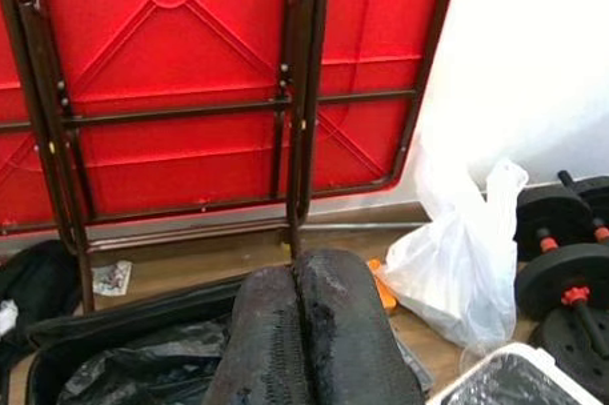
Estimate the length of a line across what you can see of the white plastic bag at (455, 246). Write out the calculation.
Physical size ≈ 31.6 cm
Endpoints: (440, 334), (468, 175)
Size in pixels = √((468 - 440)² + (334 - 175)²) = 161 px
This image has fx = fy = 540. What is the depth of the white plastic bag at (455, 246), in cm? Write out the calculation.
Distance = focal length · physical size / size in pixels = 540 · 31.6 / 161 = 106.0 cm
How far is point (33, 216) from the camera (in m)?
0.941
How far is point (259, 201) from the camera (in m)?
1.021
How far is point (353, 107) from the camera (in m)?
0.959
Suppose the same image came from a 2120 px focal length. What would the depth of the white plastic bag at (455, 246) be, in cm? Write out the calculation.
Distance = focal length · physical size / size in pixels = 2120 · 31.6 / 161 = 416.1 cm
